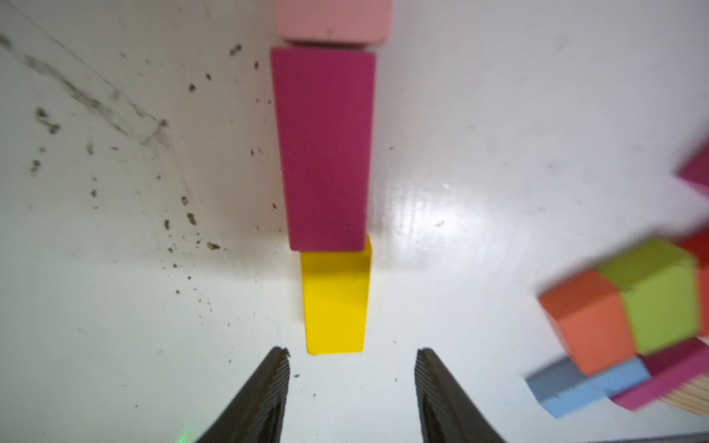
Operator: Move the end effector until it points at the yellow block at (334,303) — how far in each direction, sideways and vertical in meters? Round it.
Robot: left 0.01; up 0.01
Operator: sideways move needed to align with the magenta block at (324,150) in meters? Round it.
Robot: left 0.01
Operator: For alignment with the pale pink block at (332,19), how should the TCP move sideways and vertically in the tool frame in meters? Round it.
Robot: left 0.01; up 0.10
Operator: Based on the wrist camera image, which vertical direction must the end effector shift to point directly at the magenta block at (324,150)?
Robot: up
